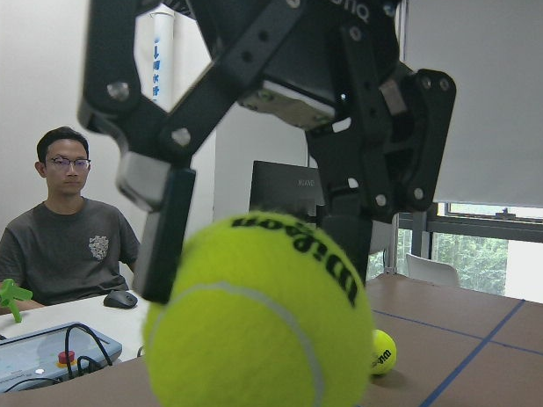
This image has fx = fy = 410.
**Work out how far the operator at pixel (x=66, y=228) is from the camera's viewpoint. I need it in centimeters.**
about 158.7 centimeters

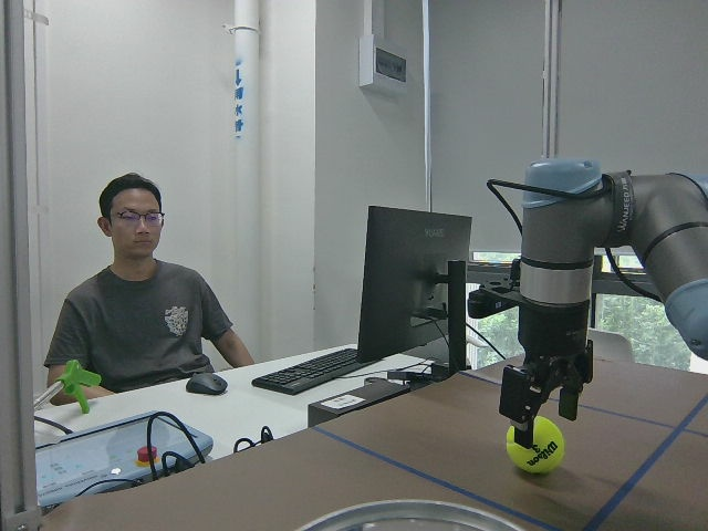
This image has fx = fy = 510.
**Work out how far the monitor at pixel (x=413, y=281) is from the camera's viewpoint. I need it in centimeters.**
about 115.1 centimeters

